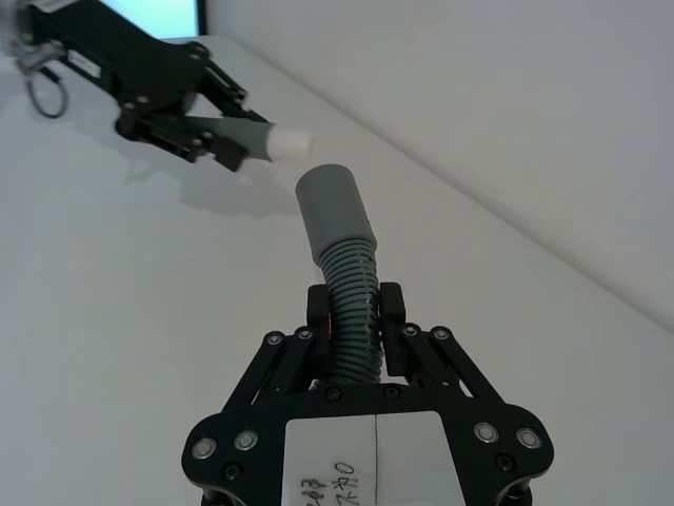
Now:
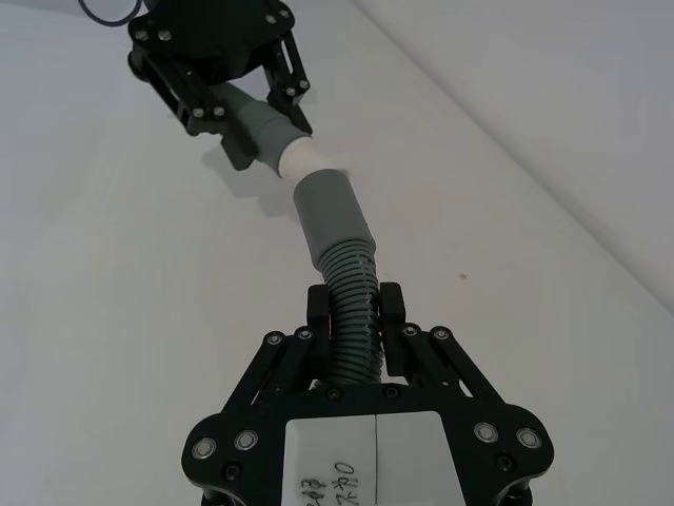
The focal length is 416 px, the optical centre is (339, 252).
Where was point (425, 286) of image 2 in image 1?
hidden
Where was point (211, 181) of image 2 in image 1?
[102, 256]
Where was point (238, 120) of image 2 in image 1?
moved
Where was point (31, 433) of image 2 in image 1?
out of view
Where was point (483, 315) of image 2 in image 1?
hidden
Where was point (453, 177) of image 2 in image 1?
hidden
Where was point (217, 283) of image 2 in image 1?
[126, 355]
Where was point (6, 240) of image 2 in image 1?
out of view
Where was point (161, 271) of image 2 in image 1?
[63, 360]
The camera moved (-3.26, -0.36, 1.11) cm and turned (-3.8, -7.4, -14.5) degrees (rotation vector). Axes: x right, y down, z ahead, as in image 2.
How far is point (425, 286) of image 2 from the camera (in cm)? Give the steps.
In image 1: hidden, so can't triangulate
Depth ≈ 32.0 cm
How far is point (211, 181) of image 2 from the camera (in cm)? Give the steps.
In image 1: (102, 256)
Lens distortion: small
Corrected for the turn = (102, 256) rotated by (3.8, 7.4, 14.5) degrees = (176, 179)
Shift in x = 176 - 211 = -35 px
Pixels from centre = 176 - 339 = -163 px
Depth = (focal length × move right - pixels from centre × move ahead) / shift = (416 × (-3.26) - (-163) × 1.11) / (-35) = (-1356.16 - (-180.93)) / (-35) = -1175.23 / (-35) = 33.6 cm
